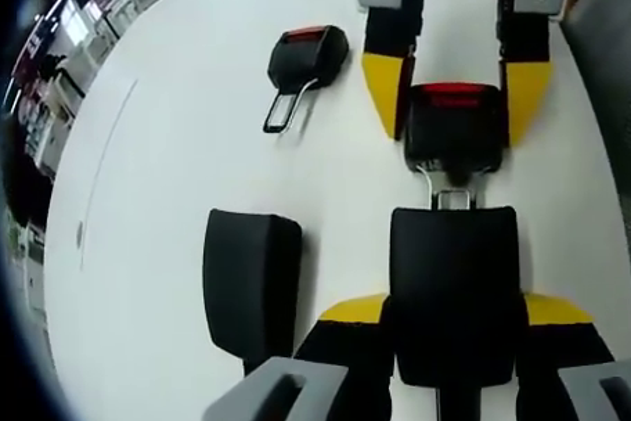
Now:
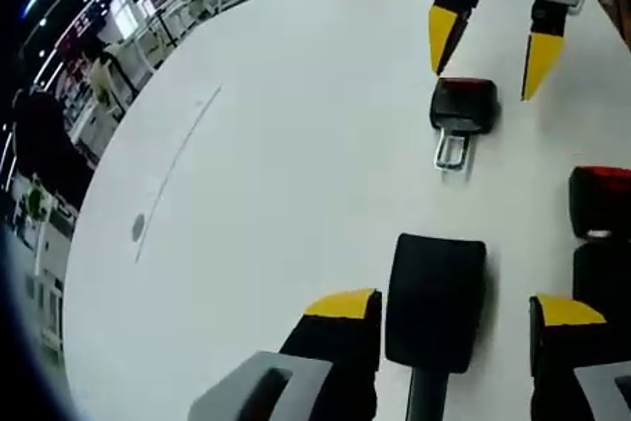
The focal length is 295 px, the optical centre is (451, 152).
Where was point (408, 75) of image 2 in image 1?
[276, 33]
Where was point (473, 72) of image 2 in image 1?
[338, 18]
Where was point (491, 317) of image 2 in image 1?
[319, 295]
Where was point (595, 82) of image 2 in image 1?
[479, 9]
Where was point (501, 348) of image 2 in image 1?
hidden
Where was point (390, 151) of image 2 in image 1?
[244, 115]
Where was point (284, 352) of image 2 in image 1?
on the gripper
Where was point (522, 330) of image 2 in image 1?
hidden
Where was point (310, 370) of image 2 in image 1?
on the gripper
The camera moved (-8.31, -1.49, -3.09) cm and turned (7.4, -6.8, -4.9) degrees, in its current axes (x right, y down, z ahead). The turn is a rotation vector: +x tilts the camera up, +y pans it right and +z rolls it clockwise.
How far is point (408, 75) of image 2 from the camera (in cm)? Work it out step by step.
Same point in image 1: (276, 33)
Lens distortion: too large to triangulate
Depth ≈ 28.5 cm
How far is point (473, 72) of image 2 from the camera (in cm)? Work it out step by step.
Same point in image 1: (338, 18)
Lens distortion: too large to triangulate
Depth ≈ 27.8 cm
